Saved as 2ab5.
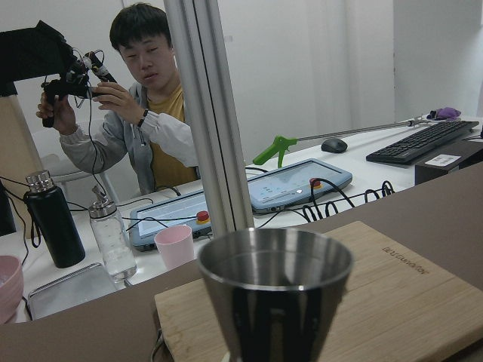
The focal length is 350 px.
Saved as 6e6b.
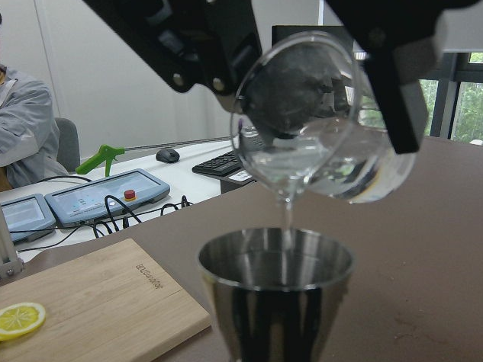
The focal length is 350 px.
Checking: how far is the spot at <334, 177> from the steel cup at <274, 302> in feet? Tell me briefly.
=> My estimate is 0.2 feet.
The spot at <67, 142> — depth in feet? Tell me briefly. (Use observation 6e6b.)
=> I'd estimate 5.1 feet.
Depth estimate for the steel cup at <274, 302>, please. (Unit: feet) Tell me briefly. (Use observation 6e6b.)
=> It's roughly 0.3 feet from the lens.
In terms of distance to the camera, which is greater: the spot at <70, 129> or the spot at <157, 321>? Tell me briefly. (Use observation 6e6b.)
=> The spot at <70, 129> is deeper.
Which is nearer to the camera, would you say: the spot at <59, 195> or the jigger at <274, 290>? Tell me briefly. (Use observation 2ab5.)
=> Going with the jigger at <274, 290>.
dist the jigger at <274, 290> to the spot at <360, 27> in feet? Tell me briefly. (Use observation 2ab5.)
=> 8.1 feet
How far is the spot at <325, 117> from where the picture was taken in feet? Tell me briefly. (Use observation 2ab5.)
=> About 9.2 feet.
